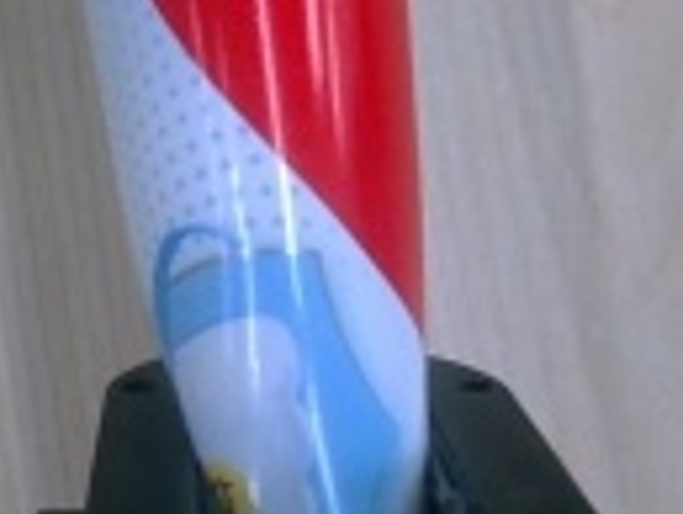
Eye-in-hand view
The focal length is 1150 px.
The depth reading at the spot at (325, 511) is 0.083 metres.
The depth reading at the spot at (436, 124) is 0.168 metres.
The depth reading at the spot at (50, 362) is 0.156 metres.
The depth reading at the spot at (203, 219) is 0.085 metres.
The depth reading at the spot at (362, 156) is 0.087 metres.
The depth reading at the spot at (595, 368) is 0.174 metres.
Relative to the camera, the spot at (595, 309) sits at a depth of 0.174 metres.
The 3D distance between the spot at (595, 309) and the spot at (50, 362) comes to 0.079 metres.
